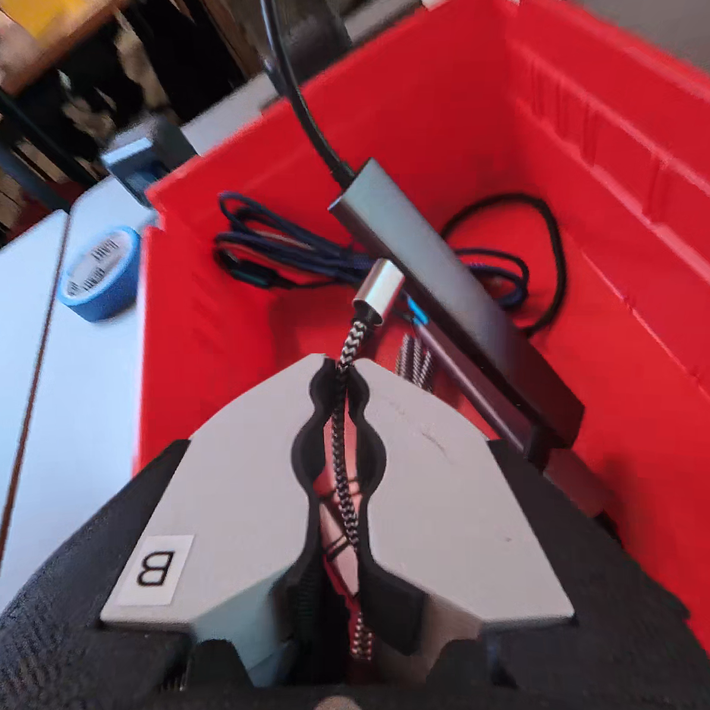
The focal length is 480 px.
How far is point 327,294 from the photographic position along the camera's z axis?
0.322 metres

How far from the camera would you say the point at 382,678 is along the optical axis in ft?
0.168

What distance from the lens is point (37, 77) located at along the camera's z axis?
1.470 m

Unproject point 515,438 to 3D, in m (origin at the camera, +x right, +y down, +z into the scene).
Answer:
(0.056, 0.031, 0.167)

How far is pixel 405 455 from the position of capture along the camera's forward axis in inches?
3.81

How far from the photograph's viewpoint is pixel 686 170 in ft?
0.550

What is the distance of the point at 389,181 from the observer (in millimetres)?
137

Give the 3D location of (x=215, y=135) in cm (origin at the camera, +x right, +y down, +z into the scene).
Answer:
(-15.5, -23.6, 54.7)

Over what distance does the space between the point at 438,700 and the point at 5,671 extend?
5.3cm

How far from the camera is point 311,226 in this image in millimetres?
310

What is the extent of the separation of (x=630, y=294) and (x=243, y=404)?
0.194 metres

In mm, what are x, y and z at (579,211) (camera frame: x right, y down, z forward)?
(110, -68, 247)

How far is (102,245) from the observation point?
1.558 feet

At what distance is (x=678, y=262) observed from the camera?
18.4 centimetres
